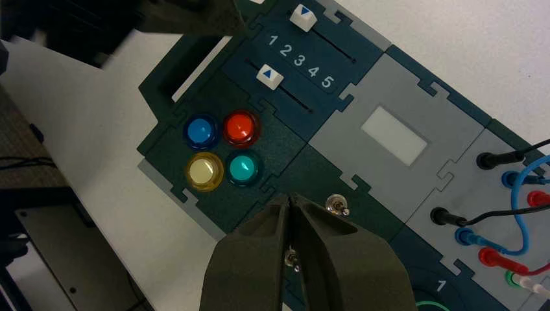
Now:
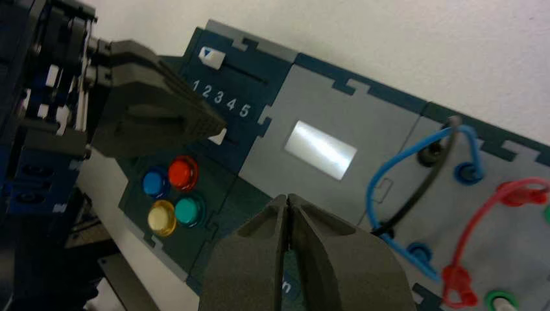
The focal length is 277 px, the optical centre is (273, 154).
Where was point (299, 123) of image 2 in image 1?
[379, 108]
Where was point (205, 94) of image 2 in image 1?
[283, 53]
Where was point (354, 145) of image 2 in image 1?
[426, 139]
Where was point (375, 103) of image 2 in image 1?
[451, 109]
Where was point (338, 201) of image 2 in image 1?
[405, 184]
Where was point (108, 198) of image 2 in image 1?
[75, 137]
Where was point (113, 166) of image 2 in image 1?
[90, 101]
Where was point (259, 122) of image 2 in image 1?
[341, 97]
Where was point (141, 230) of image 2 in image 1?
[168, 182]
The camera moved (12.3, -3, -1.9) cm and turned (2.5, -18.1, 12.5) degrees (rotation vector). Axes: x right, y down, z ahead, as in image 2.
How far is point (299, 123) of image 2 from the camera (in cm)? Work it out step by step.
Match in image 1: (379, 108)
Lens distortion: small
Corrected for the turn = (379, 108) rotated by (-2.5, 18.1, -12.5) degrees = (480, 76)
Parallax in x = 480 − 299 = 181 px
Pixels from centre = 480 − 273 = 207 px
Depth = (focal length × move right − pixels from centre × move ahead) ÷ parallax = (277 × 12.3 − 207 × (-1.9)) ÷ 181 = (3407.1 − (-393.3)) ÷ 181 = 3800.4 ÷ 181 = 21.0 cm
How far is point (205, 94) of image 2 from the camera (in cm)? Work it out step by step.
Match in image 1: (283, 53)
Lens distortion: small
Corrected for the turn = (283, 53) rotated by (-2.5, 18.1, -12.5) degrees = (351, 52)
Parallax in x = 351 − 205 = 146 px
Pixels from centre = 351 − 273 = 78 px
Depth = (focal length × move right − pixels from centre × move ahead) ÷ parallax = (277 × 12.3 − 78 × (-1.9)) ÷ 146 = (3407.1 − (-148.2)) ÷ 146 = 3555.3 ÷ 146 = 24.4 cm
